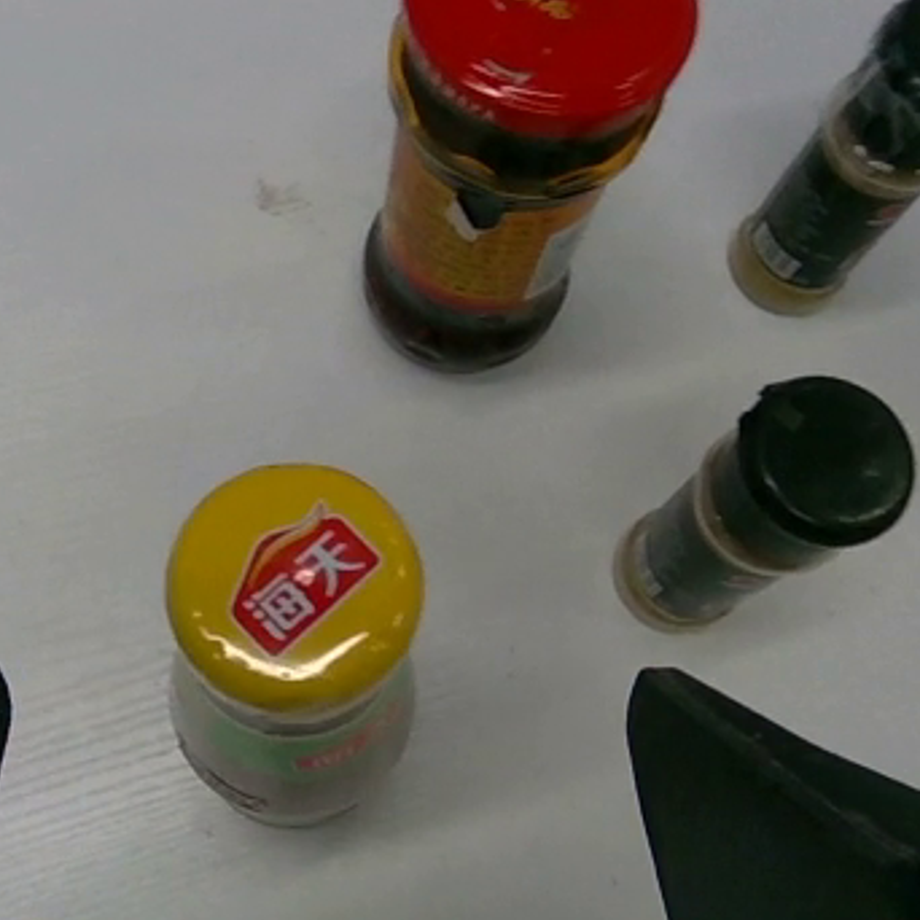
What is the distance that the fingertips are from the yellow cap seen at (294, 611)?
Close to 2.4 centimetres.

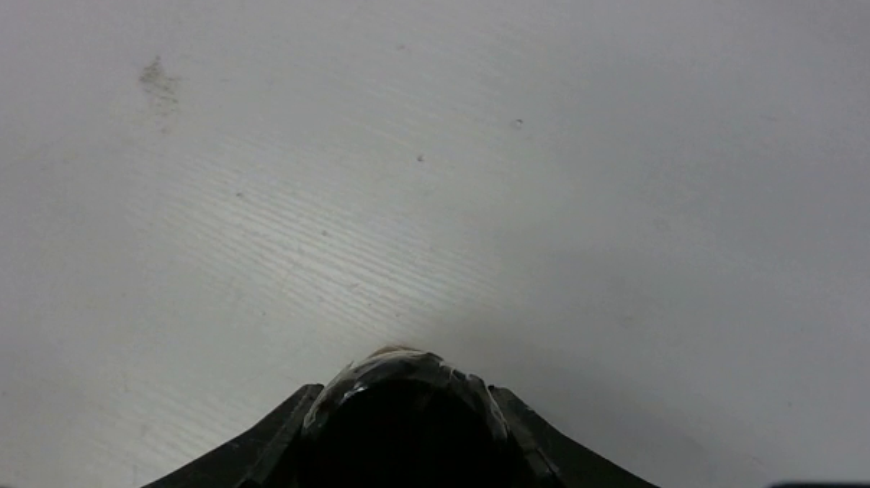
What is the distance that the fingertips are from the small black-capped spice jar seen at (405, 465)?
Close to 4.8 centimetres.

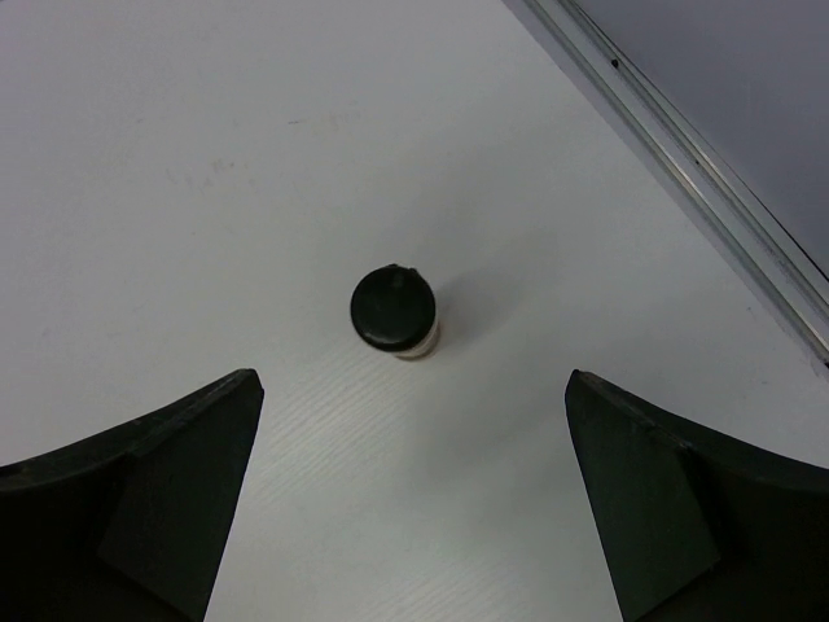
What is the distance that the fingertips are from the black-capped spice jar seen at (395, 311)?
Close to 9.3 centimetres.

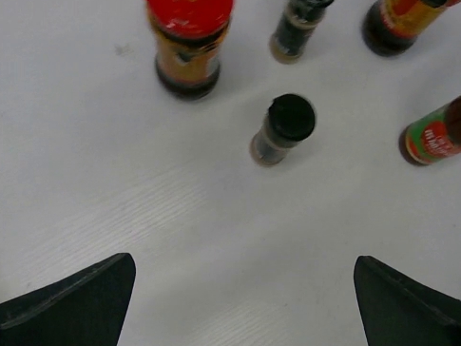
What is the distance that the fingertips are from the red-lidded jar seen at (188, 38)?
Close to 19.9 centimetres.

